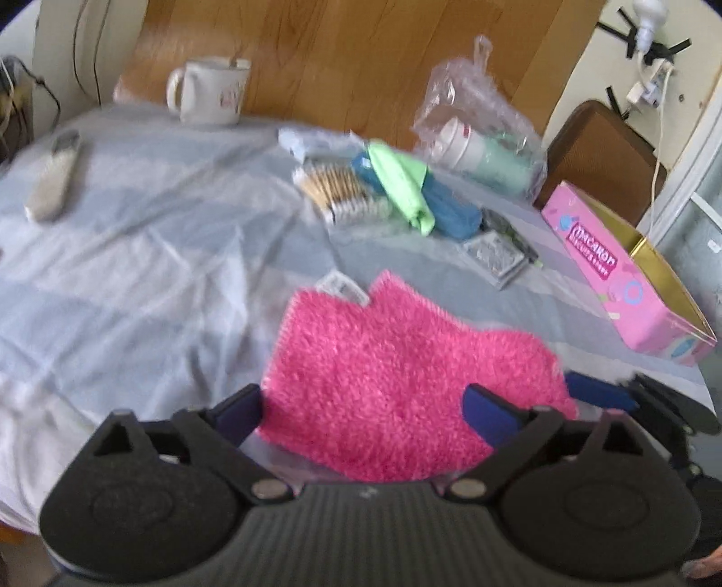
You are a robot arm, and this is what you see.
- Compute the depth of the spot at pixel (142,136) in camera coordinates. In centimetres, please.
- Roughly 29cm.
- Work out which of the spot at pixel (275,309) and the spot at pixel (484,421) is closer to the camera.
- The spot at pixel (484,421).
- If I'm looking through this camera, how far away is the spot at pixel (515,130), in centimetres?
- Roughly 43cm.
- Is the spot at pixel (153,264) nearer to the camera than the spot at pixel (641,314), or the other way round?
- The spot at pixel (153,264).
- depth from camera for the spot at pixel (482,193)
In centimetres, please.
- Roughly 46cm.
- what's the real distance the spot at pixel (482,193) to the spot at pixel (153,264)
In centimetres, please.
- Roughly 43cm.
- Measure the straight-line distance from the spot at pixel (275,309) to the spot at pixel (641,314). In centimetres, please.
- Roughly 39cm.
